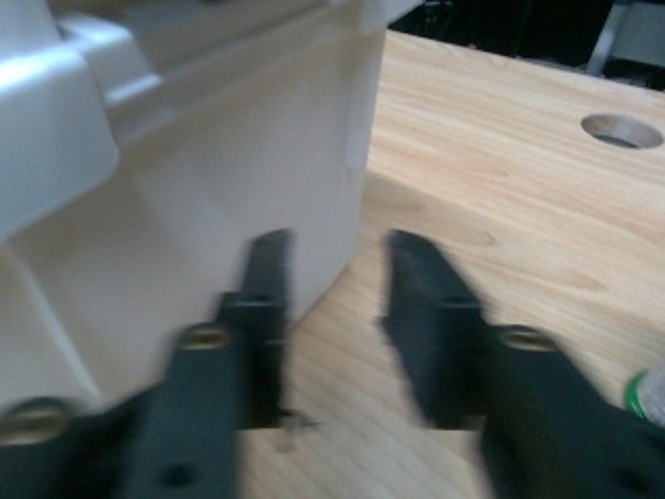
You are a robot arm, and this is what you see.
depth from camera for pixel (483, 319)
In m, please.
0.076 m
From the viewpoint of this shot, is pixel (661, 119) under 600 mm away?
Yes
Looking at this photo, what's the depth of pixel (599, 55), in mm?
1425 mm
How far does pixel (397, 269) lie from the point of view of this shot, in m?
0.094 m
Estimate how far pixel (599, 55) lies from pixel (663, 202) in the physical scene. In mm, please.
1428 mm
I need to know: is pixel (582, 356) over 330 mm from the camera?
No
